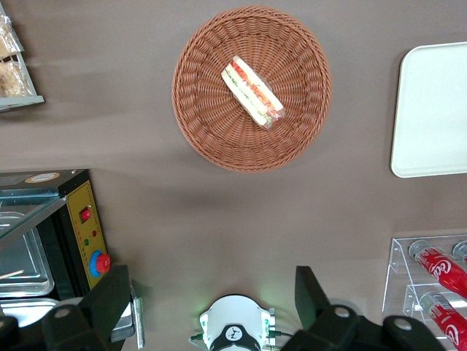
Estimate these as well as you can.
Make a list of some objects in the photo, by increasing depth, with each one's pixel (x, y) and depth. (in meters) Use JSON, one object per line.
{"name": "wrapped sandwich", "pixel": [252, 92], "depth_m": 0.478}
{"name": "gray display rack", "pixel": [13, 103], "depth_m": 0.518}
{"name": "round brown wicker basket", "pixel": [277, 46], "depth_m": 0.529}
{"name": "red soda bottle", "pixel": [452, 323], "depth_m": 0.562}
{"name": "red soda bottle", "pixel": [450, 276], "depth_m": 0.566}
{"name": "metal tray", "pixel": [27, 253], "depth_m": 0.583}
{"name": "metal tray", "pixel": [28, 311], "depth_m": 0.599}
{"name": "white rectangular tray", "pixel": [430, 138], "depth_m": 0.601}
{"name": "clear plastic bin", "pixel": [406, 281], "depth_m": 0.722}

